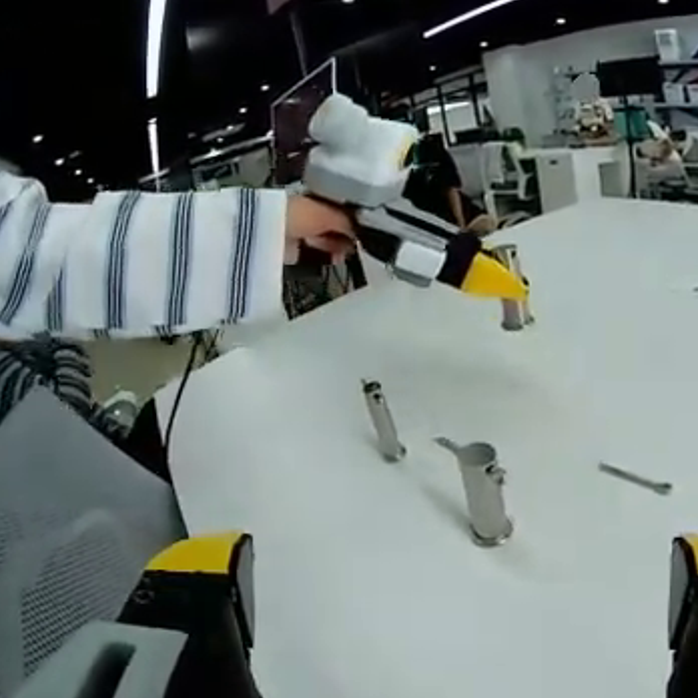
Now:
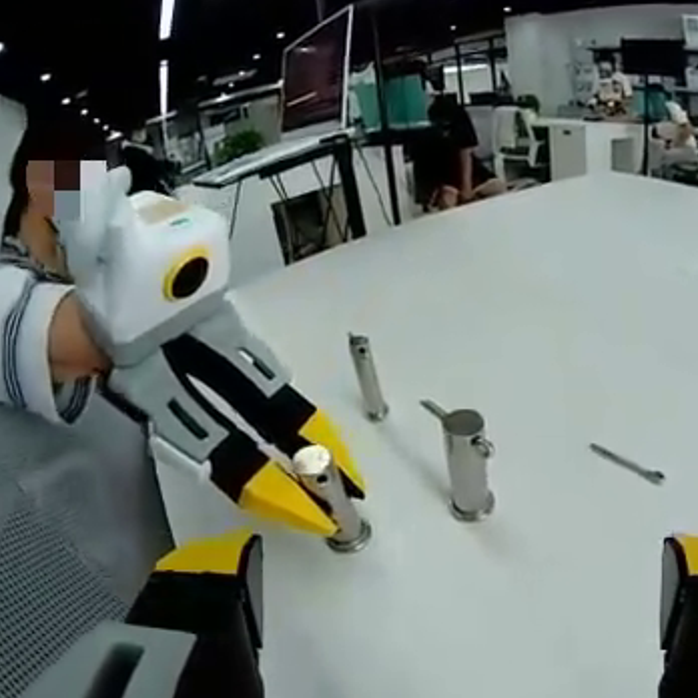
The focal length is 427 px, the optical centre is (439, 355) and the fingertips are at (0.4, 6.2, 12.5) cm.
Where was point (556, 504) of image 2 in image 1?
[570, 523]
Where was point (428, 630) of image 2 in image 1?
[454, 649]
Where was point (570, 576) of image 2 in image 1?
[587, 588]
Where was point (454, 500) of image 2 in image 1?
[474, 528]
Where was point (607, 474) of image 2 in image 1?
[618, 491]
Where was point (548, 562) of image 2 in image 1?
[566, 577]
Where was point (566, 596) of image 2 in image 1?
[584, 607]
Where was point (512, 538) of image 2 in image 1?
[530, 558]
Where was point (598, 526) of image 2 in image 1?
[611, 539]
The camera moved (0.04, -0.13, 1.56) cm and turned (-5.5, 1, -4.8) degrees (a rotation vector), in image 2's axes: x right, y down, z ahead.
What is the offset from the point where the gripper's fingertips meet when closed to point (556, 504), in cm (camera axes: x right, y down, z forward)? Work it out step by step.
Match in image 1: (570, 523)
Lens distortion: too large to triangulate
Estimated depth ~ 22.3 cm
Right of the camera ~ 6.6 cm
Down from the camera ~ 8.3 cm
Offset = (right, down, depth) - fingertips = (6.6, 8.3, 22.3) - (0.4, 6.2, 12.5) = (6.2, 2.1, 9.8) cm
If I closed now, would that point be between the fingertips? no
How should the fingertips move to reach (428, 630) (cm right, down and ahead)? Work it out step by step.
Match in image 1: (454, 649)
Lens distortion: too large to triangulate
Estimated depth ~ 16.9 cm
Right of the camera ~ -0.5 cm
Down from the camera ~ 12.8 cm
Offset = (right, down, depth) - fingertips = (-0.5, 12.8, 16.9) - (0.4, 6.2, 12.5) = (-0.9, 6.6, 4.4) cm
If I closed now, would that point be between the fingertips? no
